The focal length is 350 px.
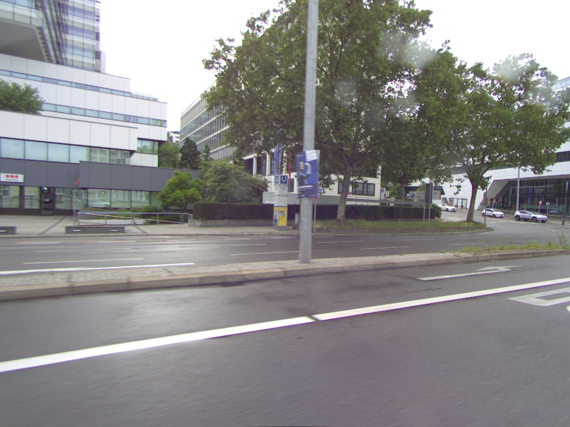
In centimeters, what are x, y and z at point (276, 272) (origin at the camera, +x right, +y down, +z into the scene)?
(-19, 132, 817)

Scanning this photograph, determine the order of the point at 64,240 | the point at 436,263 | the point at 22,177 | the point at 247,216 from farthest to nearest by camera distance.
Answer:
the point at 22,177, the point at 247,216, the point at 64,240, the point at 436,263

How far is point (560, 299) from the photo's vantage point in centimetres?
610

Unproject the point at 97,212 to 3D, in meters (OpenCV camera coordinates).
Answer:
(-14.05, -0.08, 26.61)

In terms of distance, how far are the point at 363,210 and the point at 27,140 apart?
3311cm

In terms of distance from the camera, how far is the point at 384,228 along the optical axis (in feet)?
84.7

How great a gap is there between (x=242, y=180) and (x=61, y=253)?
1049 inches

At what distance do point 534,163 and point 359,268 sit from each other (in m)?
33.6

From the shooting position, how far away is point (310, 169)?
9102 mm

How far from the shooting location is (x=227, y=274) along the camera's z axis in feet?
24.4

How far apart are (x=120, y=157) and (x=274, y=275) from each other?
3560 cm

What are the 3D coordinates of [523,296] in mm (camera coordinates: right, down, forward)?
(4378, 1474, 6342)

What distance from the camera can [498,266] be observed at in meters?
9.97

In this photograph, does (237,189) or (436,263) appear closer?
(436,263)

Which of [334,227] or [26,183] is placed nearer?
[334,227]

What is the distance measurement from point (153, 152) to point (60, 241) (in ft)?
157

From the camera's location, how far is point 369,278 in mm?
7797

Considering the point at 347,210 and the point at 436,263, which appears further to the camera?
the point at 347,210

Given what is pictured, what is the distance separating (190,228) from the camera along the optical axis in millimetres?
23318

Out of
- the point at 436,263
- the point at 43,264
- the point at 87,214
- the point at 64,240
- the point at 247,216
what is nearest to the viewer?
the point at 43,264

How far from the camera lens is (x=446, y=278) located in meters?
8.07

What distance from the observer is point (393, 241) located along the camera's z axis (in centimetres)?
1886

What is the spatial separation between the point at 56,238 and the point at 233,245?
27.2 feet
